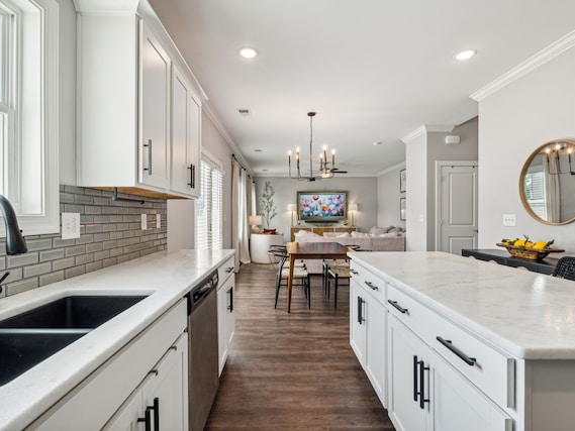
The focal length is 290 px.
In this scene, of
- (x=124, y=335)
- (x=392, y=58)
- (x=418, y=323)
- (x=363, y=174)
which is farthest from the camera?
(x=363, y=174)

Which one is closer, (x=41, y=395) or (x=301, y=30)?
(x=41, y=395)

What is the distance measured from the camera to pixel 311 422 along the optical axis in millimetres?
1698

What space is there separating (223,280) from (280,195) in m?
8.07

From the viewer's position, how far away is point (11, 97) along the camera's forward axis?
115 centimetres

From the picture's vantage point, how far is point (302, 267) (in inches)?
156

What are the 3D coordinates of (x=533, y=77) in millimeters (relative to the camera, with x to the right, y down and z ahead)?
(2394, -1354, 2989)

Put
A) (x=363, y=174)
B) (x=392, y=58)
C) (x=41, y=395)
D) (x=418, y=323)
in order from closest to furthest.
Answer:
(x=41, y=395) < (x=418, y=323) < (x=392, y=58) < (x=363, y=174)

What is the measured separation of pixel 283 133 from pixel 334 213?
5415mm

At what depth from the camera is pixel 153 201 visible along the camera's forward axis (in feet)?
7.43

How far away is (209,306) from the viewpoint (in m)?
1.61

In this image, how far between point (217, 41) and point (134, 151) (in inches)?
59.3

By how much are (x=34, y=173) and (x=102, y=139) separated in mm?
326

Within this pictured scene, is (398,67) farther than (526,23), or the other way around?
(398,67)

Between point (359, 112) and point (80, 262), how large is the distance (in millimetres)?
3804

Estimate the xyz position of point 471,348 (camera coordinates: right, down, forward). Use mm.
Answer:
(538, 392, 889)

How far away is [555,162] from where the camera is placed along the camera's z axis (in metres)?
2.78

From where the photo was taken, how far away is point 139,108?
142 cm

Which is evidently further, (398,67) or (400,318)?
(398,67)

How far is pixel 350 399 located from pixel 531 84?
338 cm

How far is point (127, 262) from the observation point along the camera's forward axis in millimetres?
1809

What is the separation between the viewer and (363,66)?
9.43ft

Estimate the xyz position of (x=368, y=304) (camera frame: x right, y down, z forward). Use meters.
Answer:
(0.52, 0.57, 1.93)
